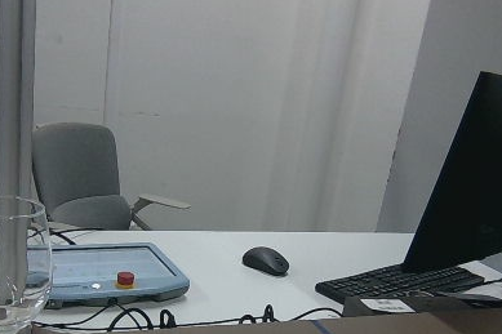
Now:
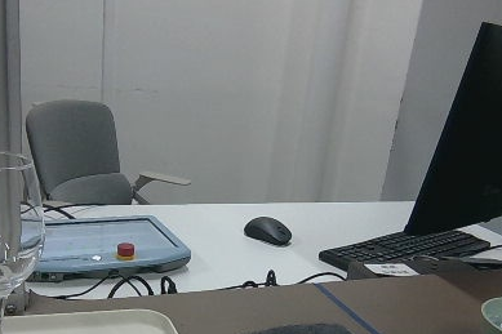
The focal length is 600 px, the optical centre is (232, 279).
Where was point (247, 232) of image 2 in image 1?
[245, 262]
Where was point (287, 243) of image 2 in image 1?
[284, 273]
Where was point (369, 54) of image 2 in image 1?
[369, 86]
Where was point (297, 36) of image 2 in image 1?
[298, 66]
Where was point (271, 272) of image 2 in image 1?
[269, 306]
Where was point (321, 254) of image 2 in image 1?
[318, 286]
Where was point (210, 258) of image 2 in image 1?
[209, 288]
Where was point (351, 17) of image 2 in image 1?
[352, 49]
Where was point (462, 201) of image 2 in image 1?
[458, 241]
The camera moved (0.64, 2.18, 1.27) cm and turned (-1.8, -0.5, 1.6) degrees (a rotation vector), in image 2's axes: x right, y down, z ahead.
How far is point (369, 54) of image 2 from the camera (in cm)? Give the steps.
In image 1: (369, 86)
Lens distortion: small
With the camera's turn undone = (369, 86) rotated by (1.8, 0.5, -1.6) degrees = (370, 61)
Parallax in y = 61 - 54 = 7 px, too small to triangulate
Estimated depth ~ 232.2 cm
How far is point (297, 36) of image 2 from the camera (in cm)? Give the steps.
In image 1: (298, 66)
Lens distortion: small
With the camera's turn undone = (298, 66) rotated by (1.8, 0.5, -1.6) degrees = (298, 42)
Parallax in y = 42 - 36 = 6 px, too small to triangulate
Estimated depth ~ 252.0 cm
